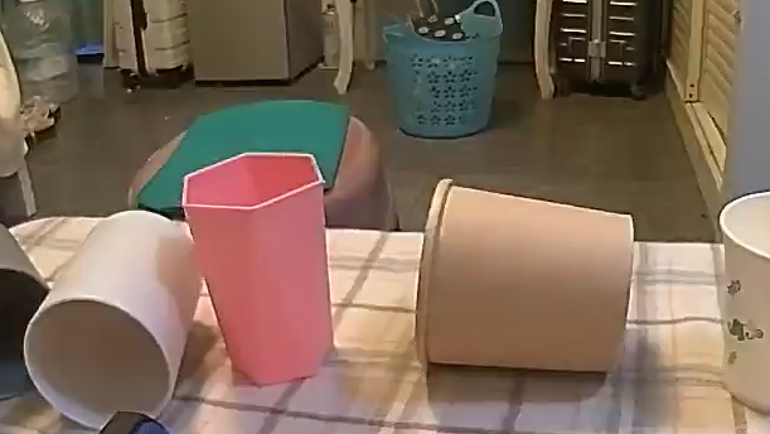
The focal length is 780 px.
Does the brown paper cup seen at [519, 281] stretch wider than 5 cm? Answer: yes
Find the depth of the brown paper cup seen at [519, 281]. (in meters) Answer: The brown paper cup seen at [519, 281] lies at roughly 0.322 m from the camera.
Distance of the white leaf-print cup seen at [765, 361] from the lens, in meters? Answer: Seen from the camera, the white leaf-print cup seen at [765, 361] lies at a depth of 0.315 m.
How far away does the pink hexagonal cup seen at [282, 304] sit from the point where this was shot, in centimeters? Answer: The pink hexagonal cup seen at [282, 304] appears at a camera distance of 33.4 cm.
